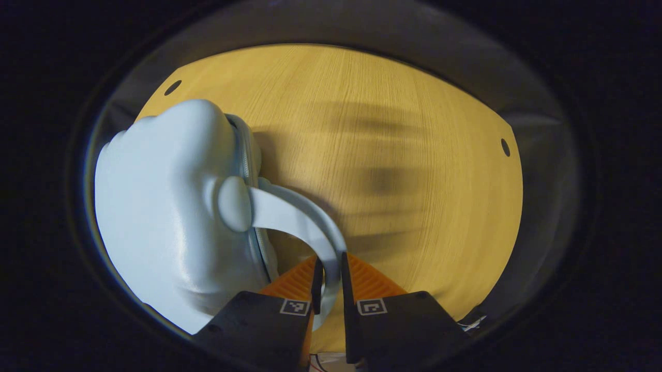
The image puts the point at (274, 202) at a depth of 0.10 metres.
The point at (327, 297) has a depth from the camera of 0.12 metres.
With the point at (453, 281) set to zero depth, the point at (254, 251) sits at -0.09 metres.
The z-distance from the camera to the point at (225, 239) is 0.08 metres.
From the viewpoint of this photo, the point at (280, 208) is 0.10 metres away.
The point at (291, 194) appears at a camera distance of 0.13 metres.
